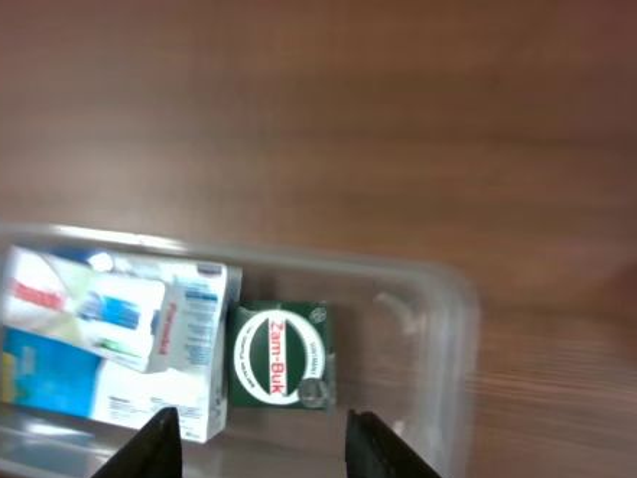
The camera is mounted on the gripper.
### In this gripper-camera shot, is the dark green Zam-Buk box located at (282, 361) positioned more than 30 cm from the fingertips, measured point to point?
Nope.

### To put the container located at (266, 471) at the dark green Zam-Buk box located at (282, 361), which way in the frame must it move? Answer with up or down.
up

